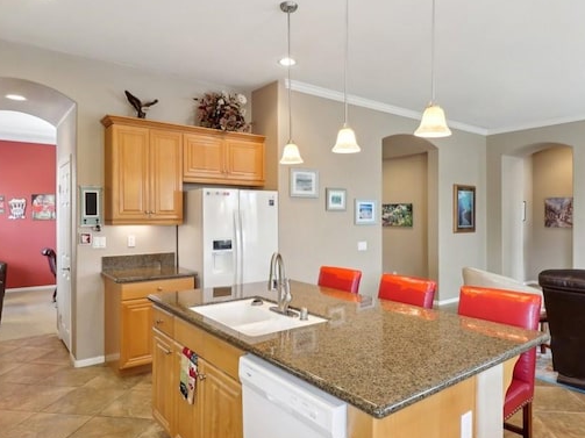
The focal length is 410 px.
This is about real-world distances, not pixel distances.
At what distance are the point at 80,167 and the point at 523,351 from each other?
3791 millimetres

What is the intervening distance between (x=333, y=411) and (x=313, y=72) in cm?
367

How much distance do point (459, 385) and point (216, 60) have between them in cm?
351

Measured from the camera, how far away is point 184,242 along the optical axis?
418 cm

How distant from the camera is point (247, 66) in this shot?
409 cm

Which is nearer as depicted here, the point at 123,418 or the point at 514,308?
the point at 514,308

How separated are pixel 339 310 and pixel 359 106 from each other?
3601 millimetres

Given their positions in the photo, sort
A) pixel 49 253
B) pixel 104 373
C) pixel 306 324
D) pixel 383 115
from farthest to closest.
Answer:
pixel 49 253
pixel 383 115
pixel 104 373
pixel 306 324

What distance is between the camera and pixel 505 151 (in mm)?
6802

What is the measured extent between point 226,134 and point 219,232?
113cm

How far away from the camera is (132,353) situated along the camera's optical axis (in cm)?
356

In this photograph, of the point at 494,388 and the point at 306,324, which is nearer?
the point at 494,388

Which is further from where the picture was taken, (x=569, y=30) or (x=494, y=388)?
(x=569, y=30)

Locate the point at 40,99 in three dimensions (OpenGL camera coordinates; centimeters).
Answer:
(-250, 119, -410)

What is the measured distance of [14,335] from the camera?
4801 mm

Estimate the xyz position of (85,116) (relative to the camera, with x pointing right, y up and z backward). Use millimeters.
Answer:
(-1943, 962, -3873)

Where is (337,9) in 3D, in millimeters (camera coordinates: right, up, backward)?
(331, 1525, -2961)

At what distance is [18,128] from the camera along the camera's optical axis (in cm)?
692

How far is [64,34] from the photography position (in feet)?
11.1

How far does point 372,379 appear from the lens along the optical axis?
1316mm

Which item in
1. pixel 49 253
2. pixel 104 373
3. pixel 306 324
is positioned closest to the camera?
pixel 306 324

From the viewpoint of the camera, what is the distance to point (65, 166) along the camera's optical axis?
431 cm

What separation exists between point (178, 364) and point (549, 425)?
2.48 metres
